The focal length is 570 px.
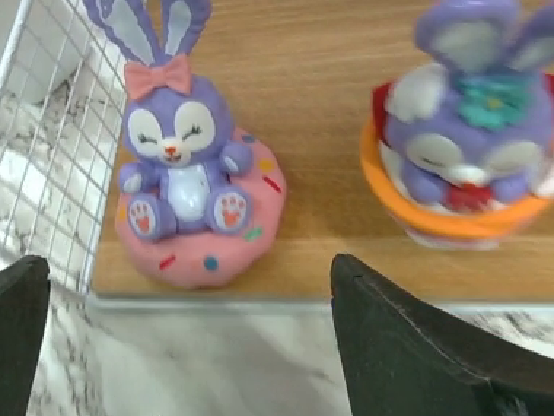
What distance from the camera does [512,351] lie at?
89 millimetres

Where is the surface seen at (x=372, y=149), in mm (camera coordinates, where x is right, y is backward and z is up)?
(26, -161, 16)

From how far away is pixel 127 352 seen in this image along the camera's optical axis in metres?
0.212

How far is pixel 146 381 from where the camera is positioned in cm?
20.6

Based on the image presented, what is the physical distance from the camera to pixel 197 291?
204mm

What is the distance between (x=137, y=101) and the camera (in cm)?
17.9

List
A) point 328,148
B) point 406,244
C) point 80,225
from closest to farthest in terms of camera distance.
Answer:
point 406,244
point 328,148
point 80,225

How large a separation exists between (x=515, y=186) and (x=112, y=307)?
0.150 metres

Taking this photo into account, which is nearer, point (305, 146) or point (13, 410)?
point (13, 410)

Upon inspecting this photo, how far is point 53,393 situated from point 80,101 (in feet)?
0.447

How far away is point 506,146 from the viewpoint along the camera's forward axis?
131mm

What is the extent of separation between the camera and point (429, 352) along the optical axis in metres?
0.088

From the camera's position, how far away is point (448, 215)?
0.153 metres

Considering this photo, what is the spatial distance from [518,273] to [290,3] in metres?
0.144

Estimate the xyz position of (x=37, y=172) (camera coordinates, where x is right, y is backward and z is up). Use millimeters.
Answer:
(-112, -257, 16)

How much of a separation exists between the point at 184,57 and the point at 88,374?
123 mm

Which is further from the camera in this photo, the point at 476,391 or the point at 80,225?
the point at 80,225

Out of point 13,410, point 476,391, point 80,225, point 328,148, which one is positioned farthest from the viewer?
point 80,225

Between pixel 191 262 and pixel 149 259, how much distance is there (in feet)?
0.050

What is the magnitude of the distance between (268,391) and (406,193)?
0.086 m

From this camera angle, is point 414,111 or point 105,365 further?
point 105,365

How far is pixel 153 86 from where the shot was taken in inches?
6.99

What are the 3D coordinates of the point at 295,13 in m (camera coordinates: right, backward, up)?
(0.007, -0.247, 0.084)
